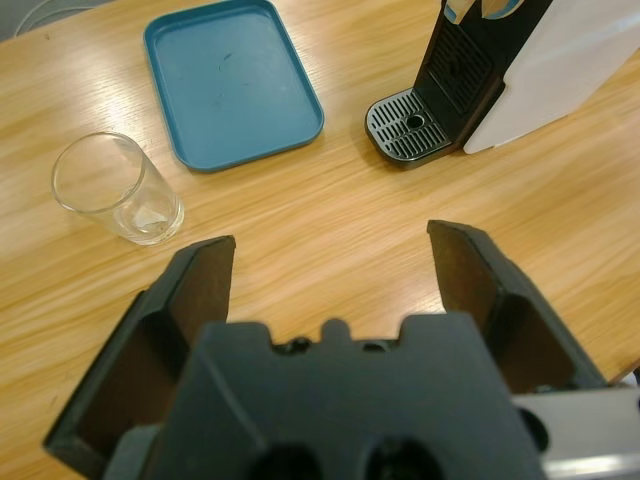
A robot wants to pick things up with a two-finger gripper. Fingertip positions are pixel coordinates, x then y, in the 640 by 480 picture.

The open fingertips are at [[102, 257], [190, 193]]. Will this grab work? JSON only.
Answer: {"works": false, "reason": "slips"}

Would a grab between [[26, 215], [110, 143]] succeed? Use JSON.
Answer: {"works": false, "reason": "slips"}

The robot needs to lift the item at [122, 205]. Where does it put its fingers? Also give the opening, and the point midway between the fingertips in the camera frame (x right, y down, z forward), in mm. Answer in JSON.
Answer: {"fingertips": [[68, 220], [149, 147]], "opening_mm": 90, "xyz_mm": [-185, -66, 252]}

